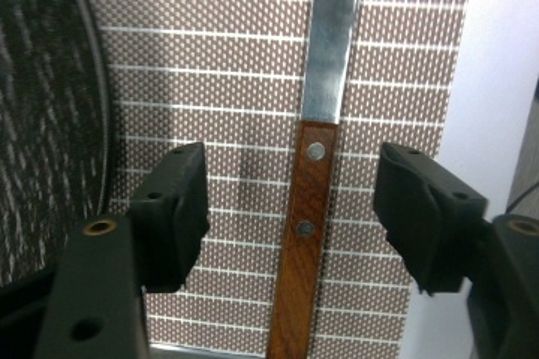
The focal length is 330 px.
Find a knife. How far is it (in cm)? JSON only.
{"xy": [292, 286], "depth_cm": 12.6}
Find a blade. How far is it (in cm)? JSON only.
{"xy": [328, 24], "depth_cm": 10.9}
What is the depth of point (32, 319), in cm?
6.2
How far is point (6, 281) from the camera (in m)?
0.125
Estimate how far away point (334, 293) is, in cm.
13.5
